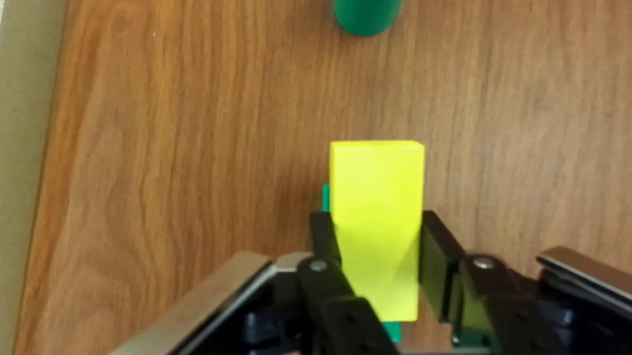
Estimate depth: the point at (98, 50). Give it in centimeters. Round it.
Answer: I'd say 23 centimeters.
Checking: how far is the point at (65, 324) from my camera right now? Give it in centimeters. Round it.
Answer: 22 centimeters, roughly.
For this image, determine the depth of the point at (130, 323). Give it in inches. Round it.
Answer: Roughly 8 inches from the viewpoint.
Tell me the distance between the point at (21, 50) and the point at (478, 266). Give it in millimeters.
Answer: Estimated: 255 millimeters.
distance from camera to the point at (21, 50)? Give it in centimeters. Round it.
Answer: 25 centimeters.
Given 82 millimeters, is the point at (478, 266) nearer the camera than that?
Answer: no
